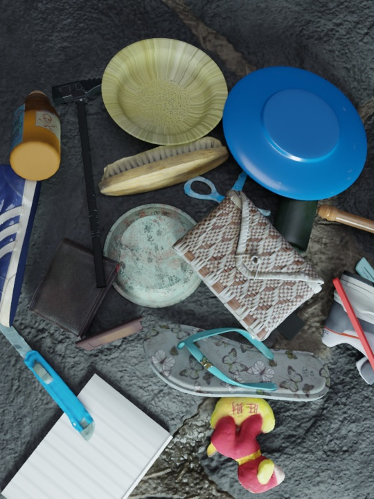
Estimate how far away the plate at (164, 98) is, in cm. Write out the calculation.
Edge pixels: (100, 91), (227, 91)
Real size ≈ 18.8 cm
Apparent size = 227 − 100 = 127 px
Focal length ≈ 640 px
Distance = focal length × real size ÷ apparent size = 640 × 18.8 ÷ 127 = 94.7 cm
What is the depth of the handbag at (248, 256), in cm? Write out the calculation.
Edge pixels: (205, 216), (291, 313)
Real size ≈ 17.8 cm
Apparent size = √((291 − 205)² + (313 − 216)²) = 130 px
Distance = focal length × real size ÷ apparent size = 640 × 17.8 ÷ 130 = 87.6 cm
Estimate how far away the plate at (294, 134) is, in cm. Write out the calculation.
Edge pixels: (223, 134), (365, 134)
Real size ≈ 20.6 cm
Apparent size = 365 − 223 = 142 px
Distance = focal length × real size ÷ apparent size = 640 × 20.6 ÷ 142 = 92.8 cm
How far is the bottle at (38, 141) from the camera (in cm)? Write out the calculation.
Edge pixels: (42, 92), (29, 180)
Real size ≈ 12.7 cm
Apparent size = √((42 − 29)² + (180 − 92)²) = 89 px
Distance = focal length × real size ÷ apparent size = 640 × 12.7 ÷ 89 = 91.3 cm
